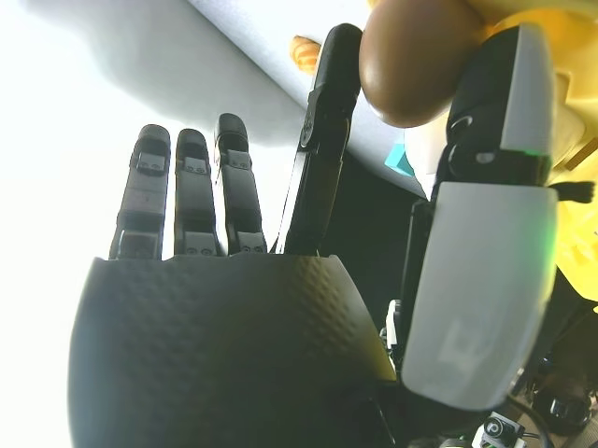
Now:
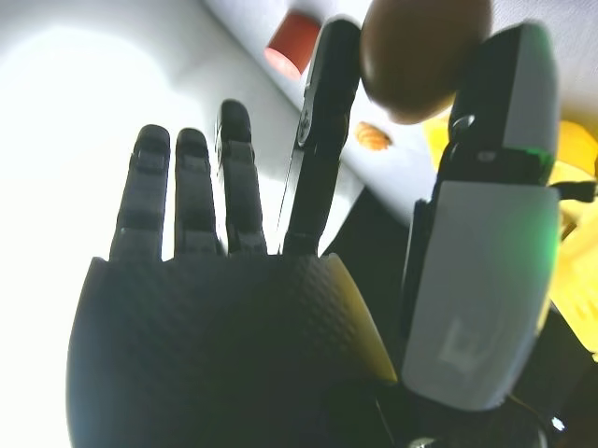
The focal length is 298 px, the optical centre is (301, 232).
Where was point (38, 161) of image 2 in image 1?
out of view
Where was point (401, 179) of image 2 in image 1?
[364, 117]
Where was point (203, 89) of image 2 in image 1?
[84, 12]
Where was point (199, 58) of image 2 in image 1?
out of view
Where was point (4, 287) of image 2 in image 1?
out of view
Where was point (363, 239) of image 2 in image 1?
[339, 195]
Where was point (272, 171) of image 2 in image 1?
[210, 121]
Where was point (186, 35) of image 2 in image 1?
out of view
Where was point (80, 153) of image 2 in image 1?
out of view
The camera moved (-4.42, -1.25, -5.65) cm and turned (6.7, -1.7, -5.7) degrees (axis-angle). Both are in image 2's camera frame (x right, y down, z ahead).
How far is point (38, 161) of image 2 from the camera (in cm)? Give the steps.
In image 1: out of view, so can't triangulate
Estimated depth ≈ 23.6 cm
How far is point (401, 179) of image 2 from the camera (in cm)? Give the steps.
In image 1: (364, 117)
Lens distortion: small
Corrected for the turn = (364, 117) rotated by (-6.7, 1.7, 5.7) degrees = (380, 162)
Parallax in x = 380 − 401 = -21 px
Pixels from centre = 380 − 301 = 79 px
Depth = (focal length × move right − pixels from centre × move ahead) / parallax = (298 × (-4.42) − 79 × (-5.65)) / (-21) = (-1317.16 − (-446.35)) / (-21) = -870.81 / (-21) = 41.5 cm
